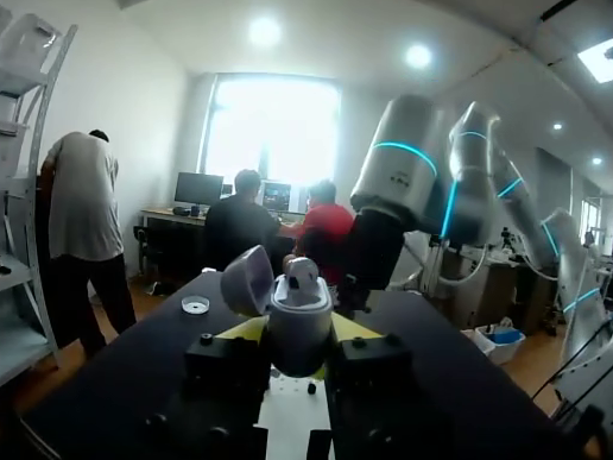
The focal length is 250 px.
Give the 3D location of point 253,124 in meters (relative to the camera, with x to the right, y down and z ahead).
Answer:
(-0.636, -1.281, 2.796)

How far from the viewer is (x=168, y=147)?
2491 mm

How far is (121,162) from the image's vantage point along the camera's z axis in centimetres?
174.8

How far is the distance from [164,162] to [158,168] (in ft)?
0.468

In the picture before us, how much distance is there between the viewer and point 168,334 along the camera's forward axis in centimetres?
36.0

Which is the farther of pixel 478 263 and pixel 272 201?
pixel 272 201

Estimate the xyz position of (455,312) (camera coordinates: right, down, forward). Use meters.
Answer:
(1.231, 0.683, 1.722)

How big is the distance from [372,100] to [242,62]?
1.639 meters

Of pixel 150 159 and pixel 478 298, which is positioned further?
pixel 150 159

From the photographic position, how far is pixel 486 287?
1399 mm

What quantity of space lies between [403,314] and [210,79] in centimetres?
336.3

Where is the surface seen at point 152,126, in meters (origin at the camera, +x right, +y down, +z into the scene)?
(-1.610, -1.076, 2.100)

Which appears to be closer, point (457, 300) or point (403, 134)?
point (403, 134)

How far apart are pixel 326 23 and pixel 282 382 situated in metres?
2.411

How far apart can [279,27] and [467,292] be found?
109.15 inches

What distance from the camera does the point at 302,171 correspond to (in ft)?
9.391

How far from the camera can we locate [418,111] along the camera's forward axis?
11.30 inches

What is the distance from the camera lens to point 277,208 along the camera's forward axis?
271.8 cm

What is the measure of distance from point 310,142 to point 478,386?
112.47 inches

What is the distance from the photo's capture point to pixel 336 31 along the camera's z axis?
1.729 metres

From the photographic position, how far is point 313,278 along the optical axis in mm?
101

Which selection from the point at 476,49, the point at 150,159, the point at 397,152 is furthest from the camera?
the point at 150,159

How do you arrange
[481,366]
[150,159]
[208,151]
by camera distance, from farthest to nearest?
1. [208,151]
2. [150,159]
3. [481,366]
